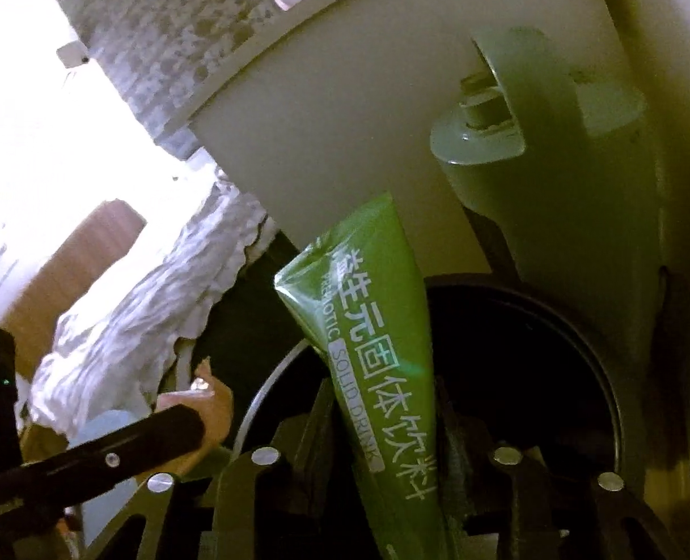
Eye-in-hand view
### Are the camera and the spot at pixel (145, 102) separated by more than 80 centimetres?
Yes

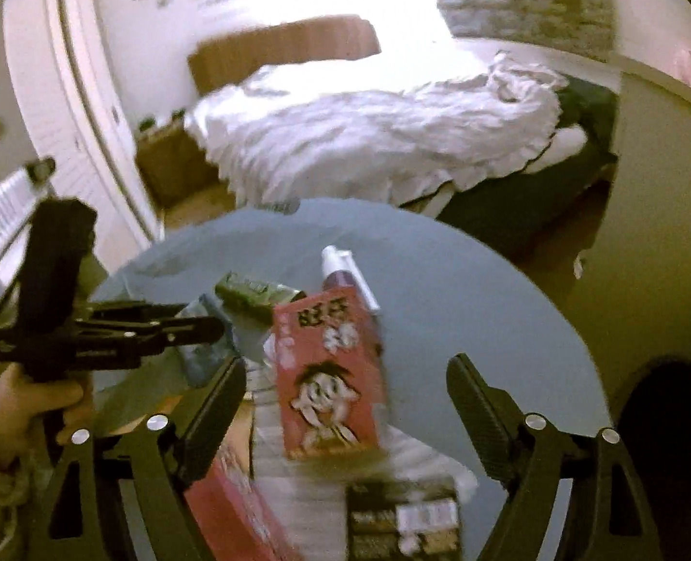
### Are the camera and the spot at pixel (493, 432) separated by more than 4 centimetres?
Yes

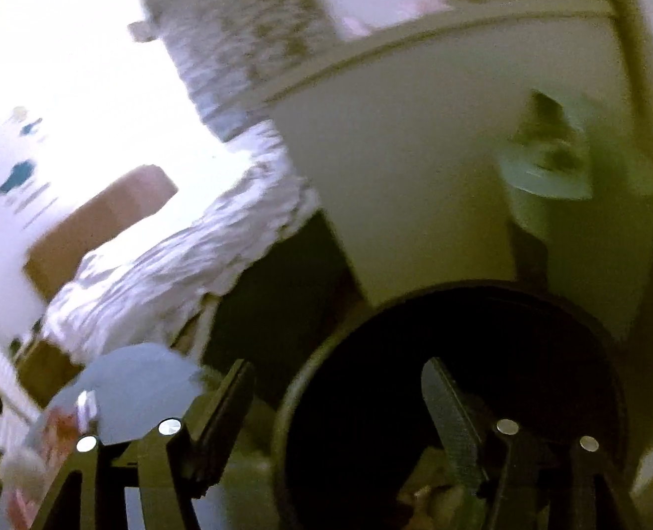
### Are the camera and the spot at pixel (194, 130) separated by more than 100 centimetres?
Yes

